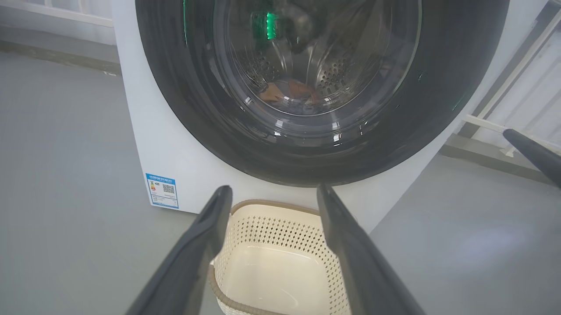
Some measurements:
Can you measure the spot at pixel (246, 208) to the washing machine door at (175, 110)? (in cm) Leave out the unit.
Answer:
24.7
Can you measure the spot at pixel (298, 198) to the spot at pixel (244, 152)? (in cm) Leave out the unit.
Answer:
18.2
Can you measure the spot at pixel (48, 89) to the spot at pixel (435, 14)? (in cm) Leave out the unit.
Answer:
120.3
